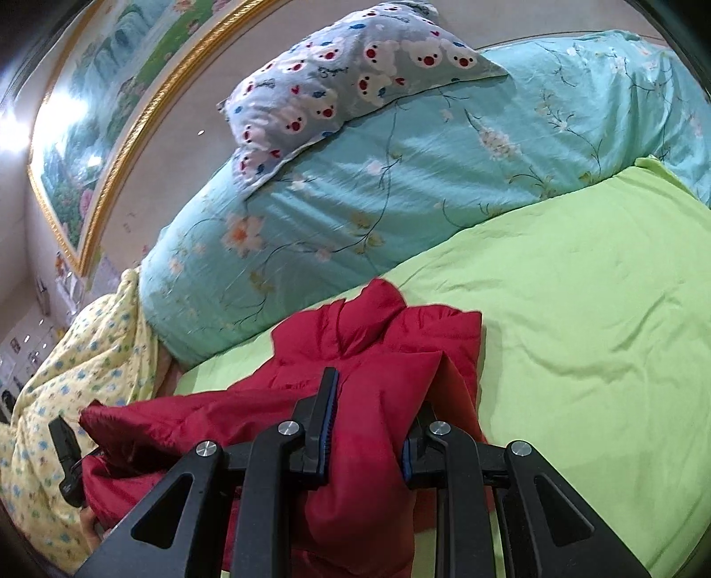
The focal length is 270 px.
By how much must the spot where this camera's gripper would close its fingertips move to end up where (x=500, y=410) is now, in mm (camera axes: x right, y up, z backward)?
(154, -80, -130)

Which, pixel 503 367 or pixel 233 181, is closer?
pixel 503 367

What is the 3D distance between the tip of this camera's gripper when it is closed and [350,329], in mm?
315

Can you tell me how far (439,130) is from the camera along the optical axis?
0.418 m

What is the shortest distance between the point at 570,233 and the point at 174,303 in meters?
0.931

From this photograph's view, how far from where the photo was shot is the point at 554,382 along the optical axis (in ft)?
0.765

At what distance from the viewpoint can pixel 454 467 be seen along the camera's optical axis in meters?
0.061

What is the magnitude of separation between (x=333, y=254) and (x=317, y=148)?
0.719 ft

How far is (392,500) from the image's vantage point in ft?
0.225

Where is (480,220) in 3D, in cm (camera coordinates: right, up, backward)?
(22.8, 16.1, -46.9)

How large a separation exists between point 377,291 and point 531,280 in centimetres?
24.3

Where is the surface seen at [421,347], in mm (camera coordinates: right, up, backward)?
(72, -50, -313)

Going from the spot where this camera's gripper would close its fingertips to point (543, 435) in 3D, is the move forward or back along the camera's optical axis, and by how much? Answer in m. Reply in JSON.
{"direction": "forward", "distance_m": 0.074}

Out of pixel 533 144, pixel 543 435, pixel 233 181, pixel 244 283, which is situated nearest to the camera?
pixel 543 435

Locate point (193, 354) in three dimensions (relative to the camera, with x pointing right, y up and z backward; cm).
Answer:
(-54.9, -16.3, -77.0)

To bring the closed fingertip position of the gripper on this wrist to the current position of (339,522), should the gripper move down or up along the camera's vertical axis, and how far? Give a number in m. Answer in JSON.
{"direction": "down", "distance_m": 0.025}

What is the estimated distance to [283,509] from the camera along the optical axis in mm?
51

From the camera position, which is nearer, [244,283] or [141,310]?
[244,283]

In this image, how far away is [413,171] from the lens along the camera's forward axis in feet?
1.486

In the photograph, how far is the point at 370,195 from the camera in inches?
18.72

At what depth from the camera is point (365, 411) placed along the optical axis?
8.7 centimetres

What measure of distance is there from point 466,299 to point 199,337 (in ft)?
2.380

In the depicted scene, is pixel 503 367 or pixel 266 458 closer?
pixel 266 458

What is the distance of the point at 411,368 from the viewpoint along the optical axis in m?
0.106

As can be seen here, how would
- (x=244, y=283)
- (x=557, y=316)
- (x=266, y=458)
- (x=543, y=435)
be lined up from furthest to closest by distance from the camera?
(x=244, y=283), (x=557, y=316), (x=543, y=435), (x=266, y=458)

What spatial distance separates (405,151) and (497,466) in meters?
0.503

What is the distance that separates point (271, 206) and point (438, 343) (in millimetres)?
402
